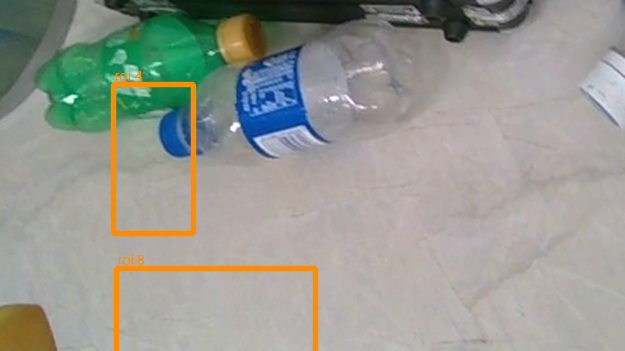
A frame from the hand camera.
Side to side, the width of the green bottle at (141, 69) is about 0.057 m.
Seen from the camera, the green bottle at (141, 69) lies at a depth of 0.382 m.
